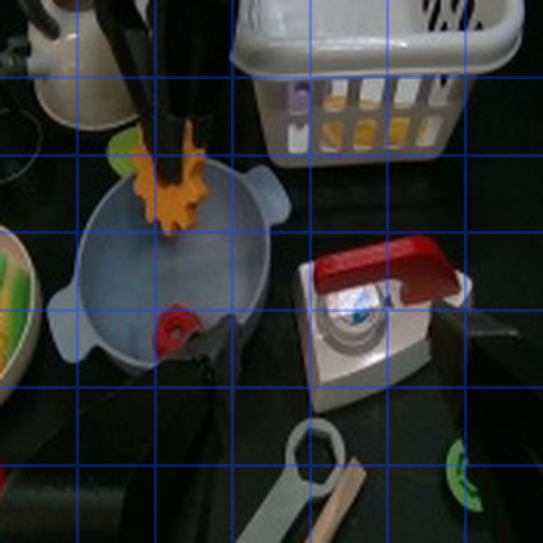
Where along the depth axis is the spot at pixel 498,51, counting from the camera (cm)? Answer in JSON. {"value_cm": 29.3}
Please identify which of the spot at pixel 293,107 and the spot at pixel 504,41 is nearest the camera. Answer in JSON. {"value": "spot at pixel 504,41"}
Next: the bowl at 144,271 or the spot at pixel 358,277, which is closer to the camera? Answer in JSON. {"value": "spot at pixel 358,277"}
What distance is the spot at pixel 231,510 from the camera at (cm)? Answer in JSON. {"value_cm": 28.2}
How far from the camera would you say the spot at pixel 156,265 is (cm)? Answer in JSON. {"value_cm": 34.7}
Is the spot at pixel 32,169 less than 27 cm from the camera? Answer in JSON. {"value": false}
